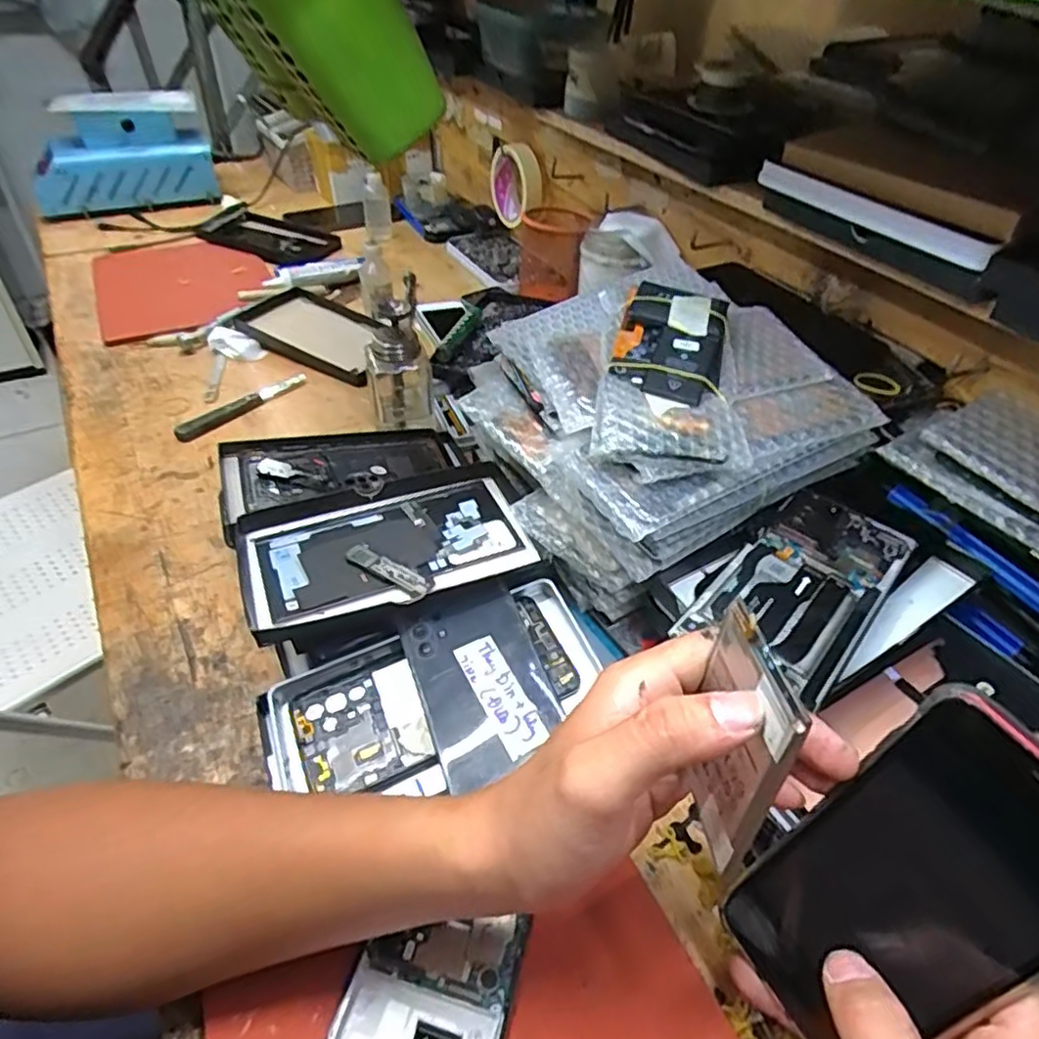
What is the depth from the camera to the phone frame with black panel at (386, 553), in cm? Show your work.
Opposite edges: (240, 587), (517, 519)
True span across the line of sight ≈ 18.4 cm
Apparent span = √((517 − 240)² + (587 − 519)²) = 285 px
Focal length ≈ 660 px
Distance = focal length × true span ÷ apparent span = 660 × 18.4 ÷ 285 = 42.6 cm
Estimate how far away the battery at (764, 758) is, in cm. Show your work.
Opposite edges: (741, 601), (723, 885)
True span across the line of sight ≈ 10.3 cm
Apparent span = √((741 − 723)² + (885 − 601)²) = 285 px
Distance = focal length × true span ÷ apparent span = 660 × 10.3 ÷ 285 = 23.9 cm
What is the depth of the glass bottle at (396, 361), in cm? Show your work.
Opposite edges: (406, 273), (429, 427)
True span across the line of sight ≈ 13.6 cm
Apparent span = √((429 − 406)² + (427 − 273)²) = 156 px
Distance = focal length × true span ÷ apparent span = 660 × 13.6 ÷ 156 = 57.5 cm
